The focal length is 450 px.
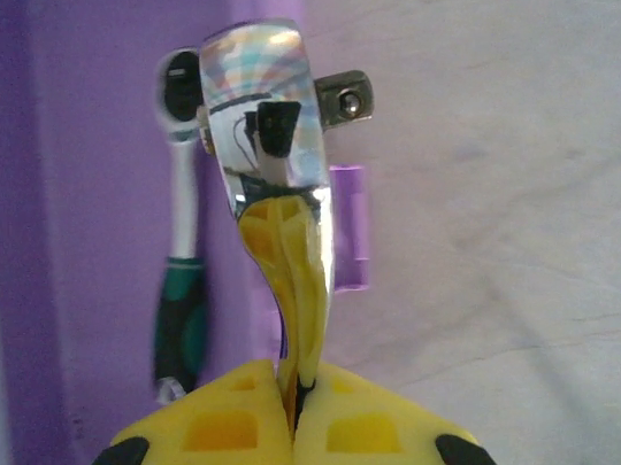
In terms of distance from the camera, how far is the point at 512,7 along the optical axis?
16.0 centimetres

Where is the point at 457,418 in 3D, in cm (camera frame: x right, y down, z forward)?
(5.7, 7.3, 18.2)

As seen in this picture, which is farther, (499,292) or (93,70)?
(93,70)

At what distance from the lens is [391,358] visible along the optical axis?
186 mm

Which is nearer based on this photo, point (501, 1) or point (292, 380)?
point (292, 380)

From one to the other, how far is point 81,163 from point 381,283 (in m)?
0.154

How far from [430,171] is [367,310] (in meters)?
0.061

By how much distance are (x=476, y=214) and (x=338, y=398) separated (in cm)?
11.7

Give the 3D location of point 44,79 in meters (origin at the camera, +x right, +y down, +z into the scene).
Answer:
(-0.134, -0.077, 0.216)

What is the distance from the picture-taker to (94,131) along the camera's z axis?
211 millimetres

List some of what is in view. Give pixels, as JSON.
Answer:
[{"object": "mirror-chrome ratchet wrench", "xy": [266, 114]}]

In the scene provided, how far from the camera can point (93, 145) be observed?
0.212 m

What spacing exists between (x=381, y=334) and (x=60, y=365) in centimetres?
16.8

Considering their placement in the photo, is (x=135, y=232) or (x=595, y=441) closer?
(x=595, y=441)

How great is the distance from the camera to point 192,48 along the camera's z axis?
0.601 feet

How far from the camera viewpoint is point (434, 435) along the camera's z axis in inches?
2.53

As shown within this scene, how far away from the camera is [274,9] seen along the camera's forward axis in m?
0.182

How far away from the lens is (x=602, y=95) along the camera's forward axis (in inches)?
6.17
